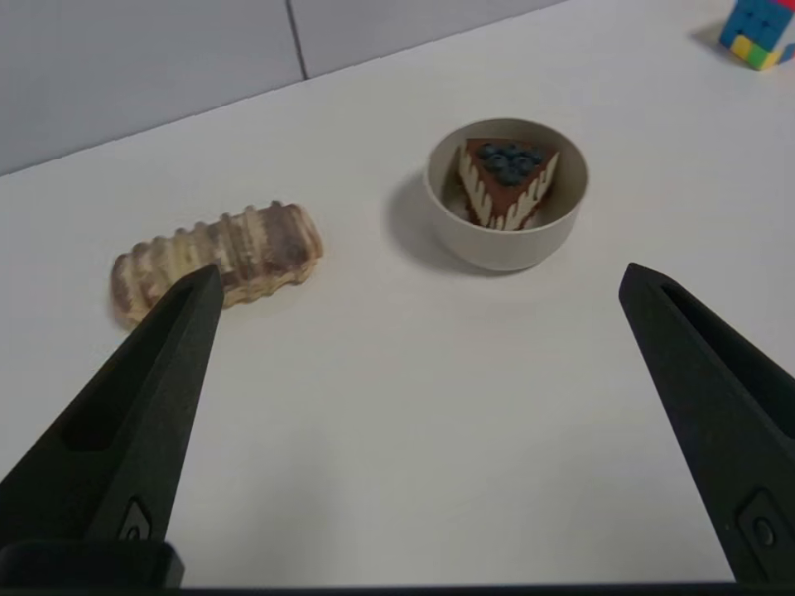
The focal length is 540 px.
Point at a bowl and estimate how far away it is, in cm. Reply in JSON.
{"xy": [496, 249], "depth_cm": 36.3}
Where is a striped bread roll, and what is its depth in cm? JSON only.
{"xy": [260, 245], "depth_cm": 38.8}
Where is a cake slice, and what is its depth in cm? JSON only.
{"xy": [507, 166], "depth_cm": 38.1}
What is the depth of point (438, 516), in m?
0.31
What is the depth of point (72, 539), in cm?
6.3
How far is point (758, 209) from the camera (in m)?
0.40
